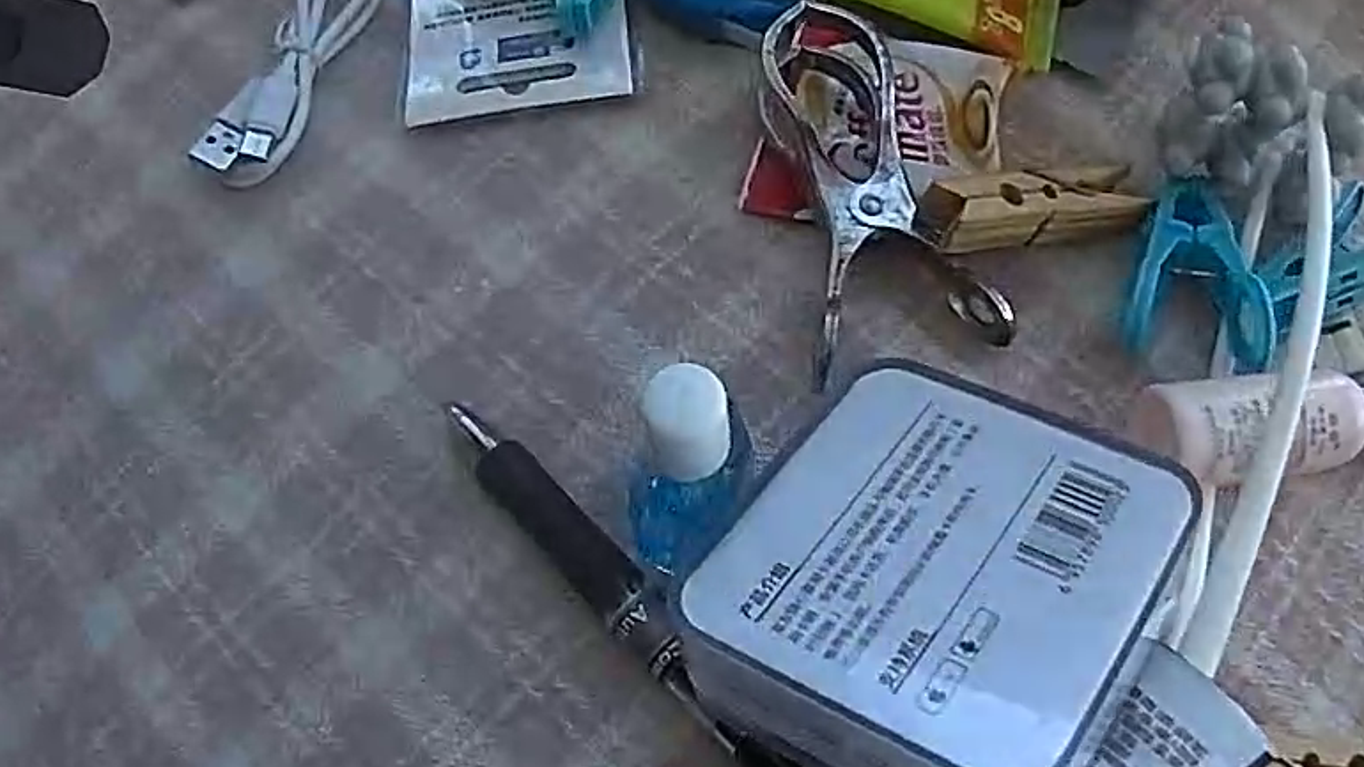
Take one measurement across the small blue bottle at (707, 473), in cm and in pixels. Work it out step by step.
Actual size ≈ 1.9 cm
Edges: (638, 465), (749, 478)
Size in pixels = √((749 − 638)² + (478 − 465)²) = 112 px
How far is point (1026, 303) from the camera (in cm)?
21.9
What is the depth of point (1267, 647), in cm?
19.4
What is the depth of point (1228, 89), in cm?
18.6
